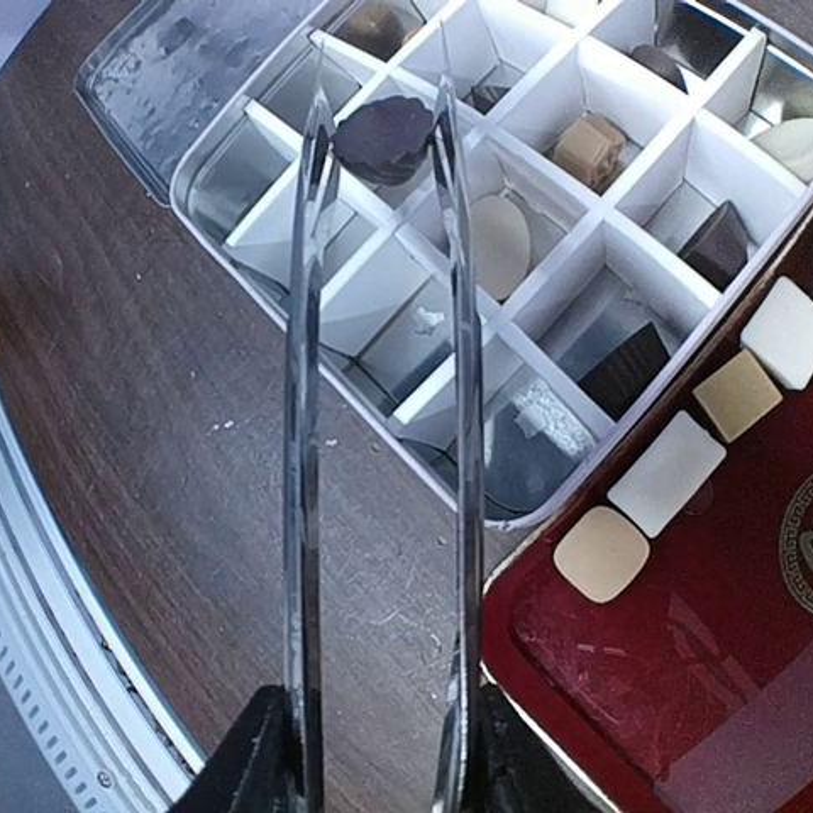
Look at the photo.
For someone standing behind the camera and looking the same way, is the white divided box located at x=608, y=275 to their left or right?
Answer: right
If the image were rotated 180 degrees, which side would the white divided box located at x=608, y=275 be on, left or right?
Answer: left
